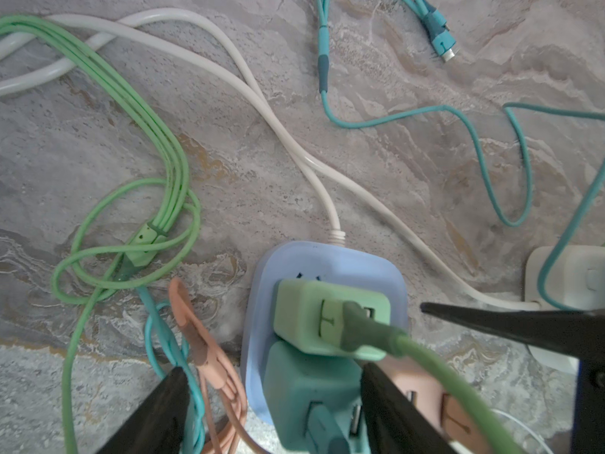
[request] Cutting away the image from the top down, is the teal plug seen at <310, 396> gone before the blue socket seen at <259, 299>?
(1) yes
(2) no
[reply] (2)
[request] Sliding a ruler held flat across the picture from its top edge downward, which of the teal plug seen at <310, 396> or the blue socket seen at <259, 299> does the ruler reach first?
(1) the blue socket
(2) the teal plug
[reply] (1)
[request] Does reaching the blue socket seen at <259, 299> with the camera take a longer move than reaching the teal plug seen at <310, 396>?
(1) yes
(2) no
[reply] (1)
[request] Would `dist(the blue socket seen at <259, 299>) < dist(the teal plug seen at <310, 396>)` evaluate to true, with dist measured from the camera?
(1) yes
(2) no
[reply] (2)
